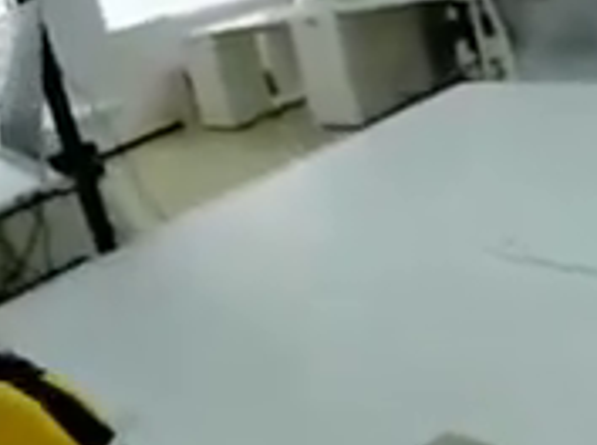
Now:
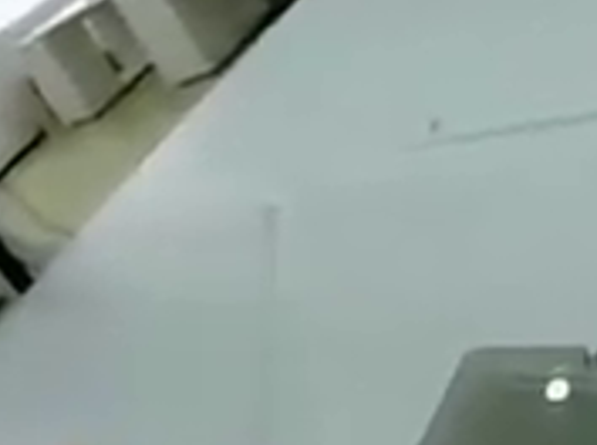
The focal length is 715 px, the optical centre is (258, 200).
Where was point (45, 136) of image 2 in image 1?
[181, 127]
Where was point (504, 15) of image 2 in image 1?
out of view
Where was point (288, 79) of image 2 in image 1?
[410, 155]
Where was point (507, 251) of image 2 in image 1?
[520, 368]
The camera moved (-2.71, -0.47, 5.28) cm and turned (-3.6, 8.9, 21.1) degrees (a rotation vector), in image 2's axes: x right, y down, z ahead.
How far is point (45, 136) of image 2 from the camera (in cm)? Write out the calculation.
In image 1: (181, 127)
Lens distortion: too large to triangulate
Depth ≈ 522.9 cm
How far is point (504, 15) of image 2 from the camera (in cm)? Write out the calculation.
In image 1: out of view, so can't triangulate
Depth ≈ 74.4 cm
